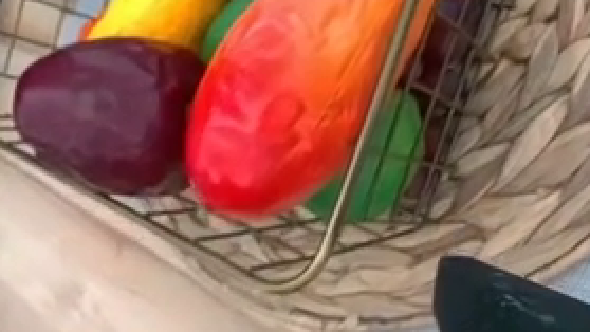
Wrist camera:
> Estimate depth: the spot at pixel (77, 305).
approximately 49.0 cm
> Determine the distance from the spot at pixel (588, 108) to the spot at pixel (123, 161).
approximately 19.3 cm
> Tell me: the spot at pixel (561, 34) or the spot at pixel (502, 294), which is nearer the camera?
the spot at pixel (502, 294)
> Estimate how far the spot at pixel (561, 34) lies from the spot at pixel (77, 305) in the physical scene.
approximately 35.8 cm
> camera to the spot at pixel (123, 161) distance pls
approximately 26.3 cm
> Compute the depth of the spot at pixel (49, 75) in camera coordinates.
approximately 27.0 cm
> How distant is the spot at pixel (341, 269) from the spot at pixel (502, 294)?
approximately 26.7 cm
